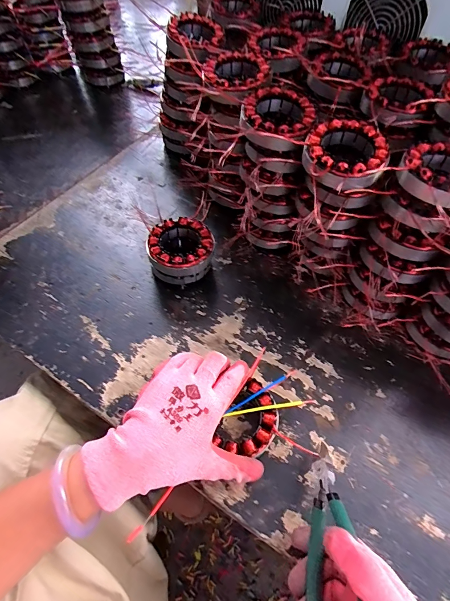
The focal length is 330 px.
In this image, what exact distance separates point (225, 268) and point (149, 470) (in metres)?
0.298

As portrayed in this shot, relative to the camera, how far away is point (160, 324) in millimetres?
430

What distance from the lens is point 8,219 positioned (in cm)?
52.1

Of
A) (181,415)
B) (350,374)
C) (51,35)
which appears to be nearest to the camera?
(181,415)

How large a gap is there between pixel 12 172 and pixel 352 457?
0.705 metres

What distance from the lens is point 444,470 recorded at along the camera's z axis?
1.118 ft

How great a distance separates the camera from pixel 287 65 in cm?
44.5

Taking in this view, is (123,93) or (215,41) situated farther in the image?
(123,93)

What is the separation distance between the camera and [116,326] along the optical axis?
423mm

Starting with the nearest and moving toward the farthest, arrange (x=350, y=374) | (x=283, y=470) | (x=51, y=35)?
(x=283, y=470)
(x=350, y=374)
(x=51, y=35)

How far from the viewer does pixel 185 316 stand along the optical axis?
0.436 m

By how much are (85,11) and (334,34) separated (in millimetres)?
473

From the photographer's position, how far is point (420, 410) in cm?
37.3

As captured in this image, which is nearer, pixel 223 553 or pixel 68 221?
pixel 68 221

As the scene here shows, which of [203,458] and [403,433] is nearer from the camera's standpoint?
[203,458]

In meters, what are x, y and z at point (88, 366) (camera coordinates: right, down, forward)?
(-0.162, 0.079, 0.388)

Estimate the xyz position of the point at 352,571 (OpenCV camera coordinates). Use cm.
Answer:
(8.5, 18.1, 21.8)

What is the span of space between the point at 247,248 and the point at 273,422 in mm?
258

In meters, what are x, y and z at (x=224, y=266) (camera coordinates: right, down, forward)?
(-0.001, -0.052, 0.490)

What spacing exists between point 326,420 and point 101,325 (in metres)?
0.298

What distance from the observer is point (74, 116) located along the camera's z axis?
0.741 m

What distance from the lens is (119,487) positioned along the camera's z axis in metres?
0.248

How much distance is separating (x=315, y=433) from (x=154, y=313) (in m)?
0.246
